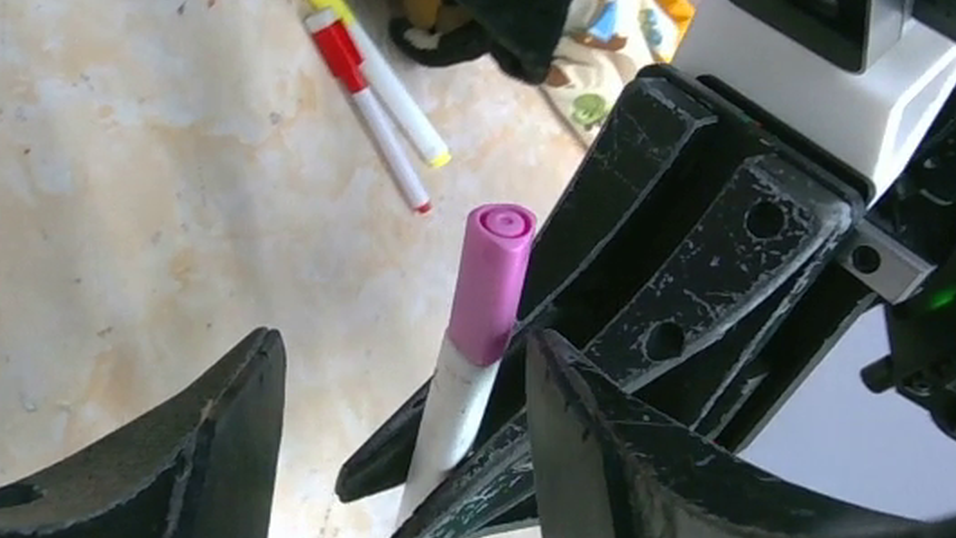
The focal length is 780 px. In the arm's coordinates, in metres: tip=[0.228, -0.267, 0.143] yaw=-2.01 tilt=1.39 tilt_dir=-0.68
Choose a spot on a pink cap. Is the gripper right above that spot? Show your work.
Pink cap: pixel (500, 222)
Where the gripper would land: (42, 424)
Offset right in the picture ≈ -0.006 m (measured in the arm's xy plane; from this camera angle, the point appears right of the landing spot)
Offset up in the picture ≈ 0.017 m
Picture right, in the arm's axes = (cos(yaw), sin(yaw)) = (cos(-2.01), sin(-2.01)) = (-0.425, -0.905)
Picture up, in the arm's axes = (-sin(yaw), cos(yaw)) = (0.905, -0.425)
Move = offset right * picture right + offset up * picture up = -0.006 * (-0.425, -0.905) + 0.017 * (0.905, -0.425) = (0.018, -0.002) m
Goal = tip + move = (0.228, -0.267) + (0.018, -0.002) = (0.246, -0.269) m
Distance to move = sqrt(0.018^2 + (-0.002)^2) = 0.018 m
Lined up (within 0.02 m)? 0.018 < 0.02, so yes
